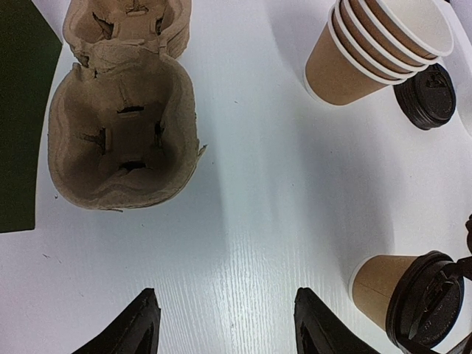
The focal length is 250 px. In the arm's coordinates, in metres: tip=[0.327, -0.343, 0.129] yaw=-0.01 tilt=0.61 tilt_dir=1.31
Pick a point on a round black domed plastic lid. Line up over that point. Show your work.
Round black domed plastic lid: pixel (426, 95)
Spot straight below the gripper: (205, 251)
Error right in the image ≈ 0.256 m
Error up in the image ≈ 0.167 m
Image right, in the arm's axes = (cos(yaw), sin(yaw)) = (cos(-0.01), sin(-0.01)) = (1.000, -0.010)
Image up, in the arm's axes = (-sin(yaw), cos(yaw)) = (0.010, 1.000)
Move = error right × image right + error up × image up = 0.256 × (1.000, -0.010) + 0.167 × (0.010, 1.000) = (0.258, 0.164) m
Target = tip + move = (0.327, -0.343) + (0.258, 0.164) = (0.585, -0.179) m
Distance to move = √(0.258² + 0.164²) = 0.306 m
Lined up to begin with (within 0.02 m)? 0.306 ≥ 0.02, so no
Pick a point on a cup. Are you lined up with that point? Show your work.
Cup: pixel (336, 77)
Spot straight below the gripper: (205, 251)
Error right in the image ≈ 0.105 m
Error up in the image ≈ 0.149 m
Image right, in the arm's axes = (cos(yaw), sin(yaw)) = (cos(-0.01), sin(-0.01)) = (1.000, -0.010)
Image up, in the arm's axes = (-sin(yaw), cos(yaw)) = (0.010, 1.000)
Move = error right × image right + error up × image up = 0.105 × (1.000, -0.010) + 0.149 × (0.010, 1.000) = (0.106, 0.148) m
Target = tip + move = (0.327, -0.343) + (0.106, 0.148) = (0.433, -0.195) m
Distance to move = √(0.106² + 0.148²) = 0.182 m
Lined up (within 0.02 m)? 0.182 ≥ 0.02, so no
